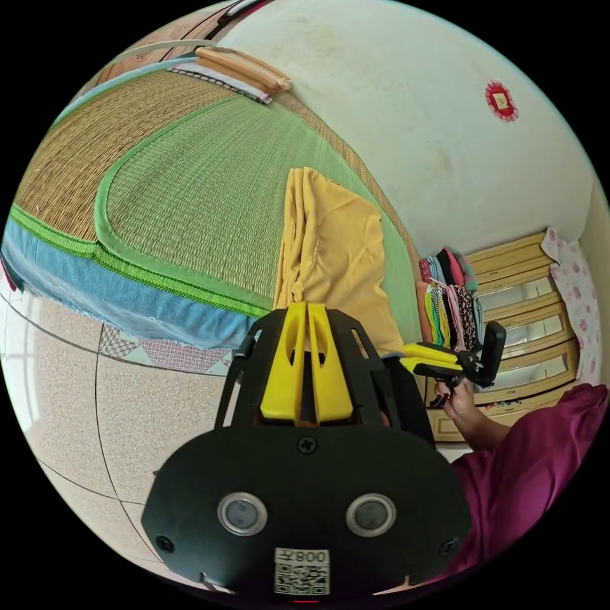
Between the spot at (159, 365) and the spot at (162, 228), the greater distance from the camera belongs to the spot at (159, 365).
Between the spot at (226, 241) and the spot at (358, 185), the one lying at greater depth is the spot at (358, 185).
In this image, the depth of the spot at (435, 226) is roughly 162.4 centimetres.
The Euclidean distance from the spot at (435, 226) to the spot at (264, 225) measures 220.8 centimetres.
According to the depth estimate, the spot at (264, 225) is 31.9 centimetres from the camera.
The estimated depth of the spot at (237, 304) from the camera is 24.6 centimetres.
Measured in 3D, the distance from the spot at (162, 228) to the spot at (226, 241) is 10.0 centimetres.
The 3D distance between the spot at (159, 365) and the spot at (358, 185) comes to 142.9 centimetres.
